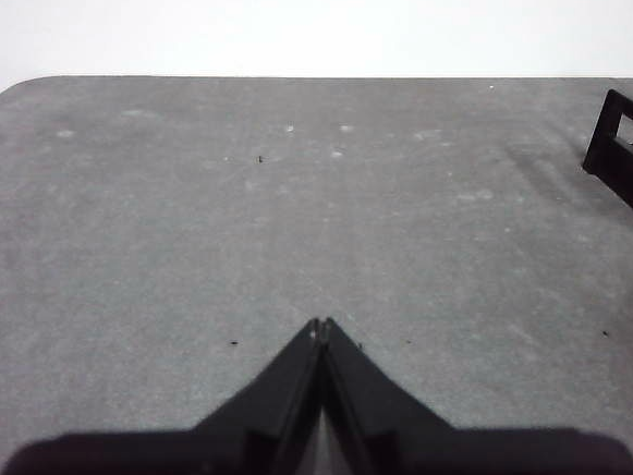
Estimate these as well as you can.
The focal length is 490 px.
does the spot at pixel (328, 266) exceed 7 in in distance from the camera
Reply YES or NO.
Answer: YES
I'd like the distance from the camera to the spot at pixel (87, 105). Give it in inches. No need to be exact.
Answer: About 24 in from the camera.
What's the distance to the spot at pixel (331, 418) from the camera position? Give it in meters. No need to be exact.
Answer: It's about 0.11 m away.
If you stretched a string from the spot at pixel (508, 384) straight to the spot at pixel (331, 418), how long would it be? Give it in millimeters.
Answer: Best guess: 189 mm.
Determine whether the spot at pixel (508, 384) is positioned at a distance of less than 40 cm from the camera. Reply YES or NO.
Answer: YES
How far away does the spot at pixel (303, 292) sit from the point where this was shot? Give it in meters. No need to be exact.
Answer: Depth: 0.32 m.
